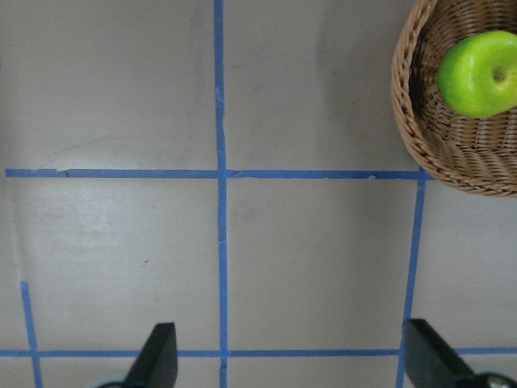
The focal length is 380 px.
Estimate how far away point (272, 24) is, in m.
0.40
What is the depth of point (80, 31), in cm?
39.6
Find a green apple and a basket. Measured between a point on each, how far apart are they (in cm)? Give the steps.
Green apple: pixel (478, 69), depth ~ 33.9 cm
Basket: pixel (469, 153), depth ~ 41.6 cm
Difference in the image plane ~ 7.7 cm
Depth difference = 41.6 - 33.9 = 7.7 cm
Straight-line distance = sqrt(difference in the image plane**2 + depth difference**2) = sqrt(7.7**2 + 7.7**2) = 10.9 cm
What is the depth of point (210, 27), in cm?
39.8
